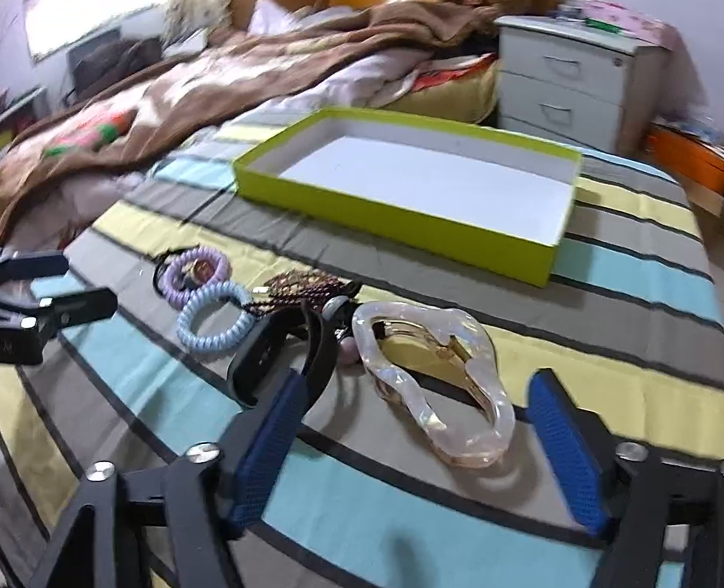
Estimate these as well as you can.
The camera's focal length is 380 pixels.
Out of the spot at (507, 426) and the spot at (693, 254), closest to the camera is the spot at (507, 426).
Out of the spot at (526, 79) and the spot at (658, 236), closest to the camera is the spot at (658, 236).
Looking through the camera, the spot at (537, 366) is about 18.4 centimeters away.
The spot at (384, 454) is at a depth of 16.6 centimeters.
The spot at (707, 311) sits 18.2 centimeters from the camera.
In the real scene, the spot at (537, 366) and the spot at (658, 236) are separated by 17.7 centimeters, point to point.
